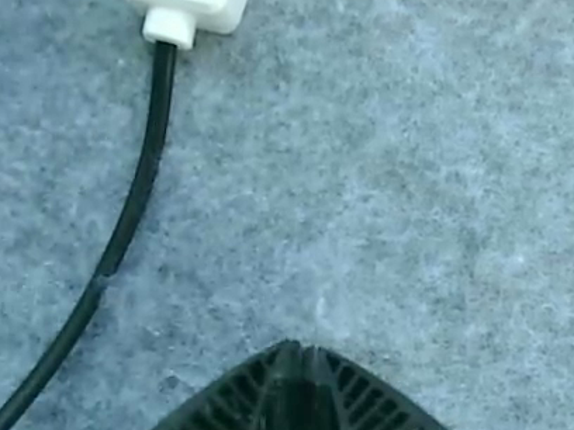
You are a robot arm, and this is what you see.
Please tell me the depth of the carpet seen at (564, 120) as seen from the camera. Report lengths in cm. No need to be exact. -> 15 cm
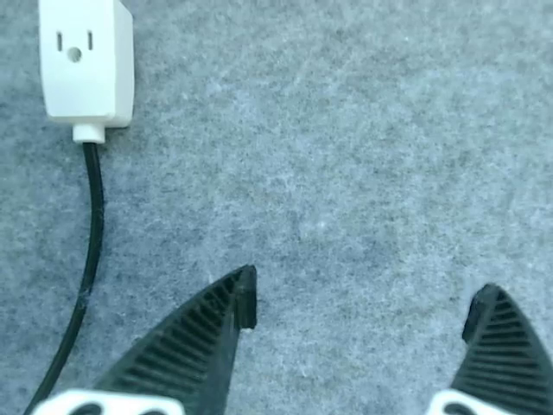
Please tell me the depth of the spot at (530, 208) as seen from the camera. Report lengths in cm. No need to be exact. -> 15 cm
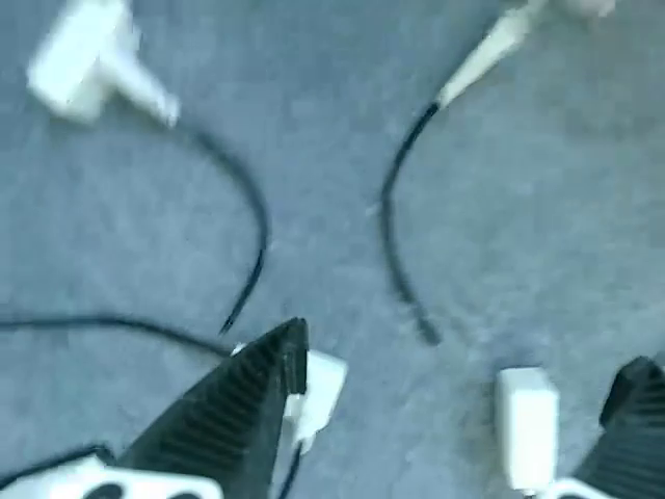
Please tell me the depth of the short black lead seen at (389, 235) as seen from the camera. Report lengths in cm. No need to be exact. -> 23 cm
